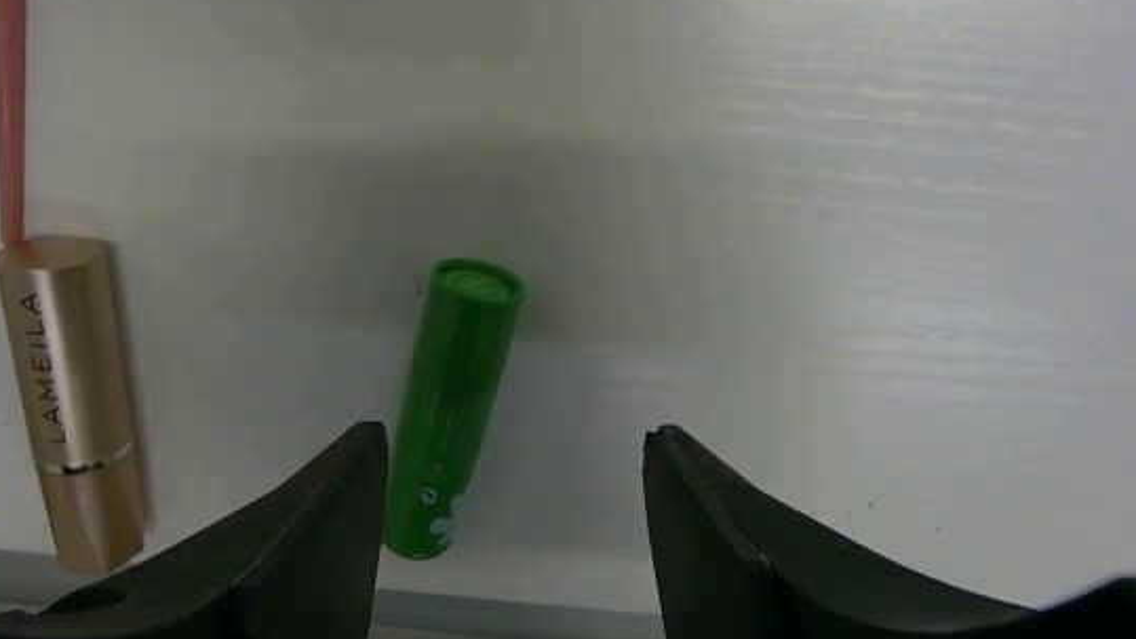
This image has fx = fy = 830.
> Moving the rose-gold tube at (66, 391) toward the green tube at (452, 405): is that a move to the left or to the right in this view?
Right.
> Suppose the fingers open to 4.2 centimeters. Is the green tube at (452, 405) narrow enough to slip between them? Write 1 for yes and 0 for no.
1
